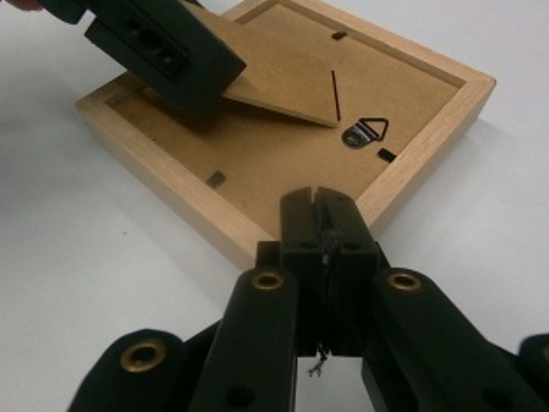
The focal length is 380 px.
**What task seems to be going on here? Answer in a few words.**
Handling a picture frame's back

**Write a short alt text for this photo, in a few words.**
Robot grippers over an upside-down picture frame

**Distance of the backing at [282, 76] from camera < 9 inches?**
Yes.

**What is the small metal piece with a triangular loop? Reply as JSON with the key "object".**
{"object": "picture hanger"}

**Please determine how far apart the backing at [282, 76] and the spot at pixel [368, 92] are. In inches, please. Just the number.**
1.5

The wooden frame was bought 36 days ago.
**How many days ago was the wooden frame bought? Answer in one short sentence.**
The wooden frame was bought 36 days ago.

